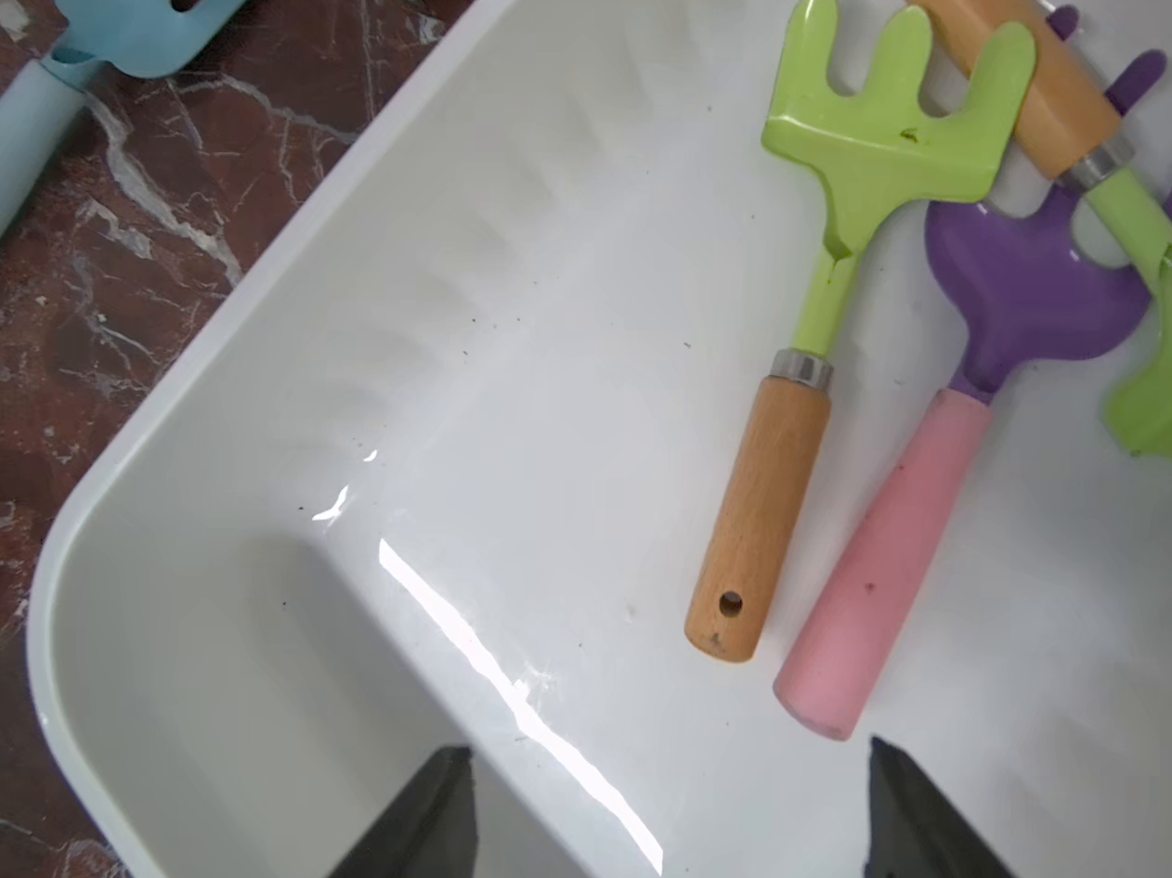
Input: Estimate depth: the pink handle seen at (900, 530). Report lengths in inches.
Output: about 7.1 in
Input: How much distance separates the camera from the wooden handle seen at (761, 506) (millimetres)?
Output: about 183 mm
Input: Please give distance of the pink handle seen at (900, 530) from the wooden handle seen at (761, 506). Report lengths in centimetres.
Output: about 4.1 cm
